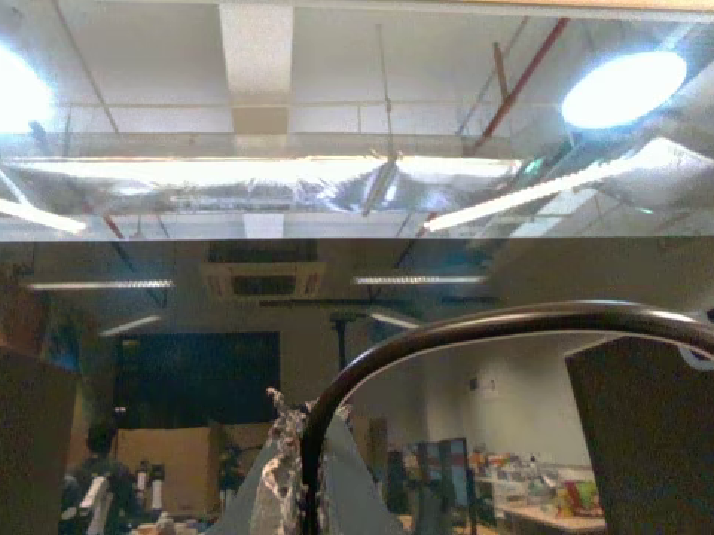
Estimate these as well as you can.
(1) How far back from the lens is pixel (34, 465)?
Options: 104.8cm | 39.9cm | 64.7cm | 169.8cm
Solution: 64.7cm
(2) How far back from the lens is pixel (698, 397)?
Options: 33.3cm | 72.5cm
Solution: 72.5cm
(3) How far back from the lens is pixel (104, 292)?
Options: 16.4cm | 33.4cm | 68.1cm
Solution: 68.1cm
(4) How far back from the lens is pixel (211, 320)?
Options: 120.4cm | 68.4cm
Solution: 68.4cm
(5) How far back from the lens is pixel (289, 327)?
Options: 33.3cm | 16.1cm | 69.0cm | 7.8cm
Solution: 69.0cm
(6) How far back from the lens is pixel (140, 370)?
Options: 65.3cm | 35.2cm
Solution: 65.3cm
